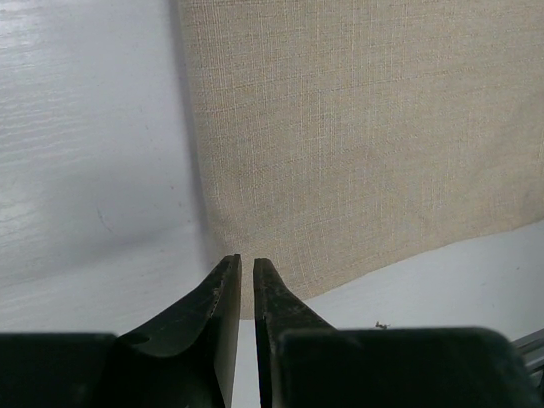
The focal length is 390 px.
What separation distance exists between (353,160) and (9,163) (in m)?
0.144

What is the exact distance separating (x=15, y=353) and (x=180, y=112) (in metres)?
0.133

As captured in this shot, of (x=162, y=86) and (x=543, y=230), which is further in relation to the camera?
(x=543, y=230)

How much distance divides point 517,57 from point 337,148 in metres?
0.111

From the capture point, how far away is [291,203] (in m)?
0.185

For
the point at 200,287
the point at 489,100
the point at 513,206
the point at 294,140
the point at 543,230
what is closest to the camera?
the point at 200,287

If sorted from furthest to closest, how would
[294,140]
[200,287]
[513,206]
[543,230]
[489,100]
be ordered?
1. [543,230]
2. [513,206]
3. [489,100]
4. [294,140]
5. [200,287]

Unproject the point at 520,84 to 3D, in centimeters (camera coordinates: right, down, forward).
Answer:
(13.3, -6.4, 21.4)

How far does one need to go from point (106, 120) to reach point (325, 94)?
0.091m

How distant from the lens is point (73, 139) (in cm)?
14.4

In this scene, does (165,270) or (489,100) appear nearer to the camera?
(165,270)

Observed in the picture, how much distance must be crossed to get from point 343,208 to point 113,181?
0.109 meters

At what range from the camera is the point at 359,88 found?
0.177m

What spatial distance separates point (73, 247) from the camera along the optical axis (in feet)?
0.519

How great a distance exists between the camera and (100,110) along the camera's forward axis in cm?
14.4

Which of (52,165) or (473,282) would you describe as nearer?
(52,165)

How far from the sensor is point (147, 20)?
5.47 inches

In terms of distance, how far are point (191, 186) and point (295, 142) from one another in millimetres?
50

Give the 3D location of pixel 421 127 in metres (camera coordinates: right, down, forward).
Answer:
(0.075, -0.038, 0.199)

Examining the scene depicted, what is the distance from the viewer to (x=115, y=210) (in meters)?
0.160

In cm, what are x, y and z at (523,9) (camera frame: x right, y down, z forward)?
(12.3, -9.5, 19.7)

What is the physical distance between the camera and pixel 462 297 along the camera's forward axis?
0.885ft

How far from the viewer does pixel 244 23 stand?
150 mm
